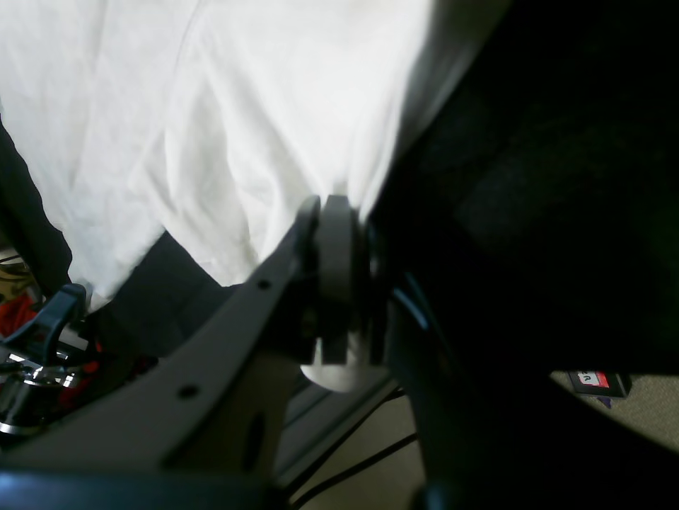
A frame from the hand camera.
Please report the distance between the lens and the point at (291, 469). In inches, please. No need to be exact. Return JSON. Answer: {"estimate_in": 12}
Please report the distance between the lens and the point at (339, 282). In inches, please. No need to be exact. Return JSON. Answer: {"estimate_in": 3}
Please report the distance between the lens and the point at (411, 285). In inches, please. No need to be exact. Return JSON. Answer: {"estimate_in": 3}
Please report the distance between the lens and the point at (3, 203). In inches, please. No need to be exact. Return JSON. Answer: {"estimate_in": 34}
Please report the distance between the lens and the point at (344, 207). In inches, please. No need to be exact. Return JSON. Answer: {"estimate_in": 4}
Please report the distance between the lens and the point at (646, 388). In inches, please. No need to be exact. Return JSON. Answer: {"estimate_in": 30}
